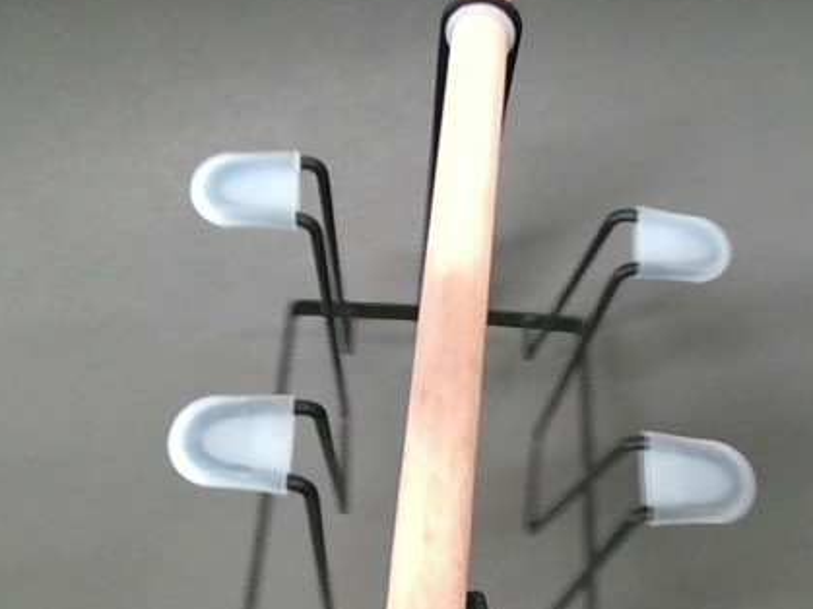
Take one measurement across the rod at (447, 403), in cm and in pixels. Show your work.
True span ≈ 1.3 cm
Opposite edges: (410, 400), (480, 406)
Apparent span = √((480 - 410)² + (406 - 400)²) = 70 px
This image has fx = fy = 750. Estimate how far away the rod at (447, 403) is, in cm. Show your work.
Distance = focal length × true span / apparent span = 750 × 1.3 / 70 = 13.9 cm
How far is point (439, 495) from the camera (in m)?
0.13
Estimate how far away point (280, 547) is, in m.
0.40
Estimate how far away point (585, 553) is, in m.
0.40
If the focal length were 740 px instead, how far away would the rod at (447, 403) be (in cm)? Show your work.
Distance = focal length × true span / apparent span = 740 × 1.3 / 70 = 13.7 cm
